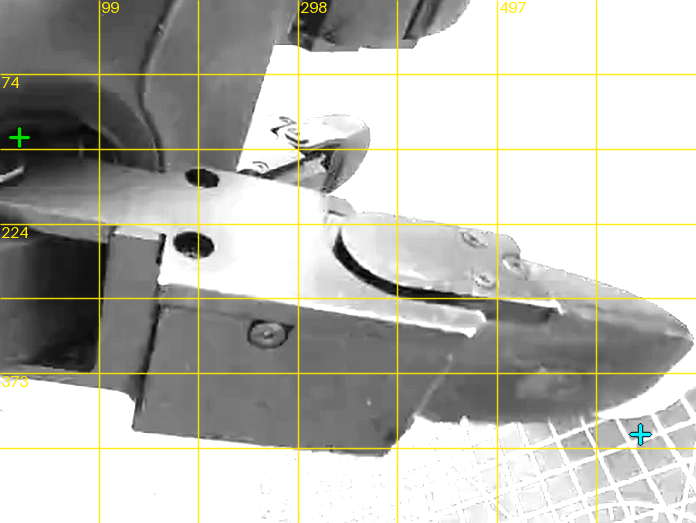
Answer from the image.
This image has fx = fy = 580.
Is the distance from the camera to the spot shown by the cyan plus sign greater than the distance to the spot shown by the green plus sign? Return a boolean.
true
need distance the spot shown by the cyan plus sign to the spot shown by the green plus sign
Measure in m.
They're about 0.184 meters apart.
